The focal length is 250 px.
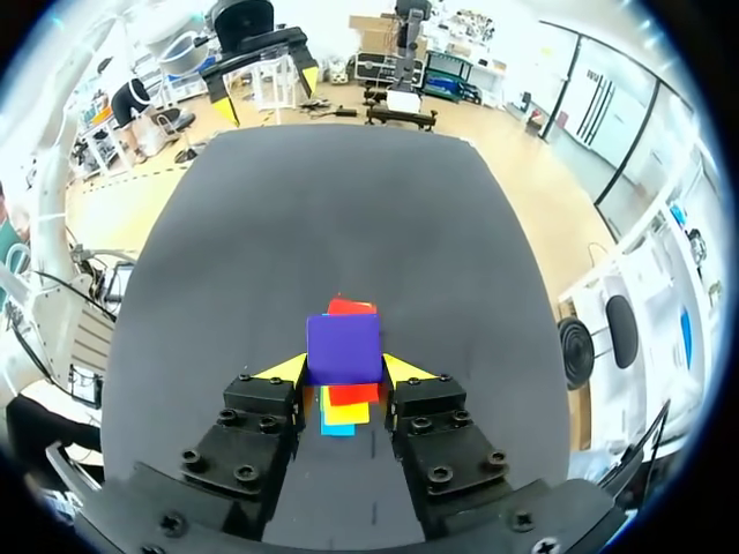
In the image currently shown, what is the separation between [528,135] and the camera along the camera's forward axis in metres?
2.59

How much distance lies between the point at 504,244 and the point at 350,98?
118.38 inches

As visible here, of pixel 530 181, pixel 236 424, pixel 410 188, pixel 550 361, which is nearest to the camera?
pixel 236 424

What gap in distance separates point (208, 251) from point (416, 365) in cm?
31.4

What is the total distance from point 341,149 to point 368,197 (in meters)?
0.16

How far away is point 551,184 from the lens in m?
1.92

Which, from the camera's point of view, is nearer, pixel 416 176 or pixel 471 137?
pixel 416 176

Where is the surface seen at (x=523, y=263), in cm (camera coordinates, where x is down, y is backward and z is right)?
(-0.9, -33.2, 27.9)

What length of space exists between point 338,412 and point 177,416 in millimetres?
213

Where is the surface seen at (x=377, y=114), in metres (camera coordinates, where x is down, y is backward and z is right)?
(-1.405, -1.896, 0.209)

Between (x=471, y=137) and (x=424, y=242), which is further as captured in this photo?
(x=471, y=137)

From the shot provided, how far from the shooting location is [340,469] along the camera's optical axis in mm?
183

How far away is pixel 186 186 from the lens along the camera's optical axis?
383 millimetres

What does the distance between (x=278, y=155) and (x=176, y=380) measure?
1.406ft

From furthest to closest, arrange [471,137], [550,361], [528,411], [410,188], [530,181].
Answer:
[471,137] → [530,181] → [410,188] → [550,361] → [528,411]

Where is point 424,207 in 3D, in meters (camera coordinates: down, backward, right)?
(-0.101, -0.377, 0.114)

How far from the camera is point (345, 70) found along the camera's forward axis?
2724mm

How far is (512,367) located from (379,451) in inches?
7.53

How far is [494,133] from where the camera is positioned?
2367 mm

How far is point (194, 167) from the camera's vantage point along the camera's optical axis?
0.41 meters

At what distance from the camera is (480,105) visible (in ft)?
9.78

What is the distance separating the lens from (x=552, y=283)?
1266 mm

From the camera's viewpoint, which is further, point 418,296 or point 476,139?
point 476,139
